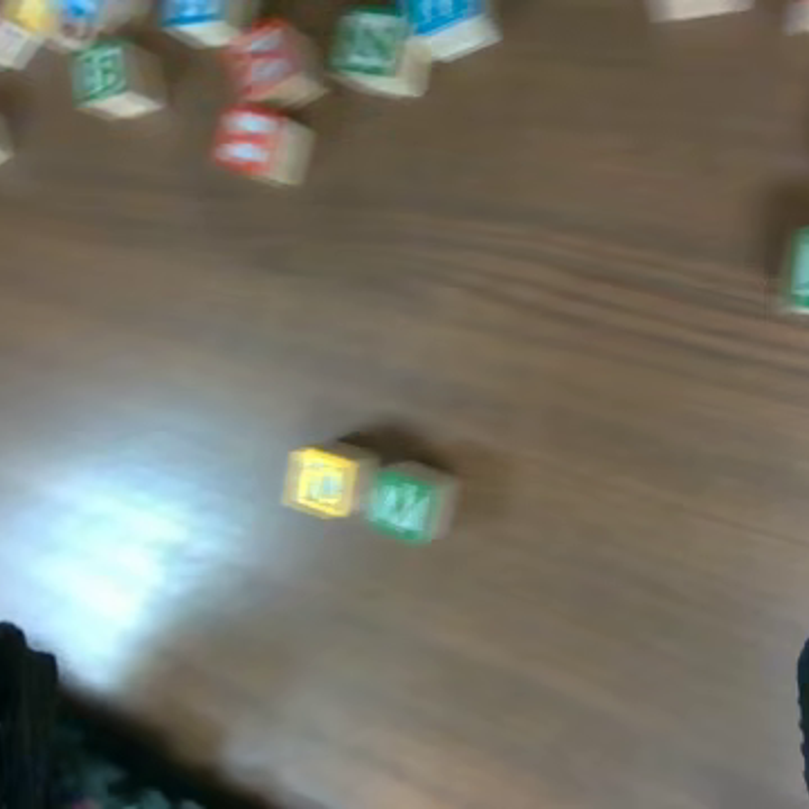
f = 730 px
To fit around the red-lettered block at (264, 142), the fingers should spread 33 mm.
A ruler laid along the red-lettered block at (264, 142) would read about 47 mm.
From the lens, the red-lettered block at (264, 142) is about 368 mm away.
